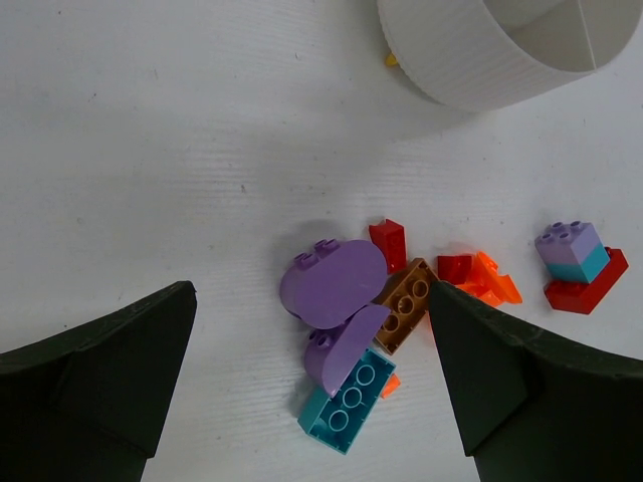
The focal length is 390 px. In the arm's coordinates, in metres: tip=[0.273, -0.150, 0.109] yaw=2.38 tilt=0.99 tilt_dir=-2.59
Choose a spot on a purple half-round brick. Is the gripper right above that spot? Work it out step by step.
Purple half-round brick: at (334, 351)
Where the gripper would land: (256, 280)
Gap right in the picture ≈ 0.040 m
Gap up in the picture ≈ -0.042 m
Picture right, in the arm's axes = (cos(yaw), sin(yaw)) = (cos(2.38), sin(2.38)) = (-0.724, 0.690)
Picture up, in the arm's axes = (-sin(yaw), cos(yaw)) = (-0.690, -0.724)
Move = gap right × picture right + gap up × picture up = 0.040 × (-0.724, 0.690) + (-0.042) × (-0.690, -0.724) = (0.000, 0.058) m
New position = tip + move = (0.273, -0.150) + (0.000, 0.058) = (0.273, -0.092) m
Length of the move = √(0.000² + 0.058²) = 0.058 m
Lined up (within 0.02 m)? 0.058 ≥ 0.02, so no
